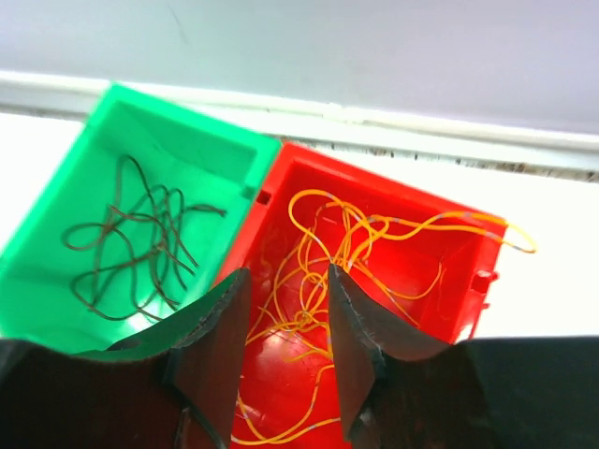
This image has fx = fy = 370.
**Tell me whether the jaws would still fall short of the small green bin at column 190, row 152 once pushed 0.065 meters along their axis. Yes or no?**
yes

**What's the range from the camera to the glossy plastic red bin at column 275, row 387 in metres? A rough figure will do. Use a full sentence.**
The depth at the glossy plastic red bin at column 275, row 387 is 0.23 meters.

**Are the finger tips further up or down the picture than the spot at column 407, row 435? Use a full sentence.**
In the picture, the finger tips appear further up.

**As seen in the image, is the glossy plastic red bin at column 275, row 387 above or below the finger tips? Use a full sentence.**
The glossy plastic red bin at column 275, row 387 appears below the finger tips in the image.

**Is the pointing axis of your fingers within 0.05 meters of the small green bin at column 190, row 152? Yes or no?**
no

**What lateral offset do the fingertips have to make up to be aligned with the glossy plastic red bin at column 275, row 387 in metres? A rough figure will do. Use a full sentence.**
Measured left/right from the fingertips, the glossy plastic red bin at column 275, row 387 sits 0.01 meters to the left.

